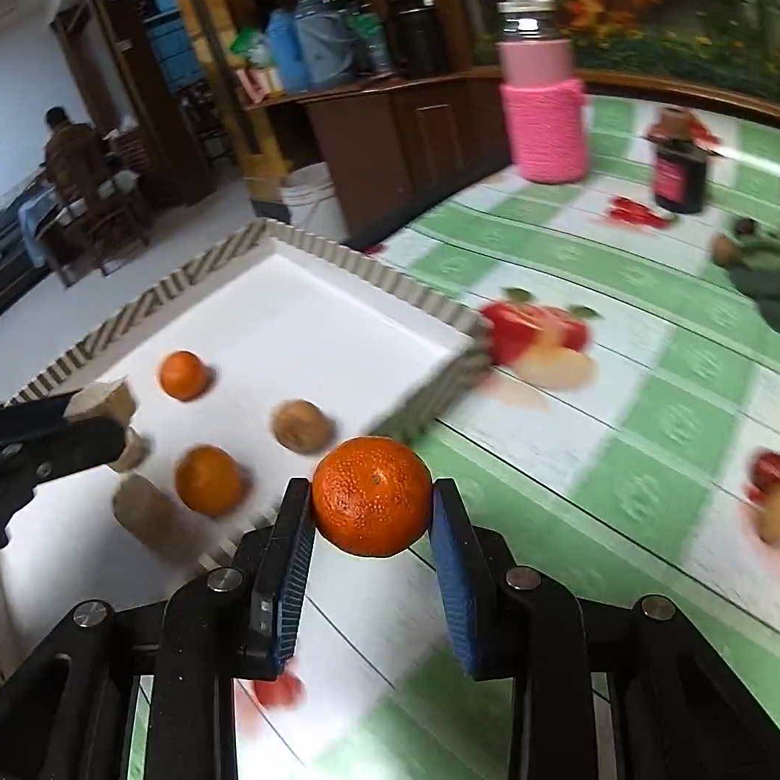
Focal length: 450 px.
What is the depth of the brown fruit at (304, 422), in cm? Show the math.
Real size ≈ 2.6 cm
Endpoints: (282, 445), (319, 408)
Apparent size = √((319 − 282)² + (445 − 408)²) = 52 px
Distance from the camera = focal length × real size / apparent size = 450 × 2.6 / 52 = 22.5 cm
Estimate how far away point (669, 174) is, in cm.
29.9
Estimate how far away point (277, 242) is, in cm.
35.7
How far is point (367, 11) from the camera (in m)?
1.221
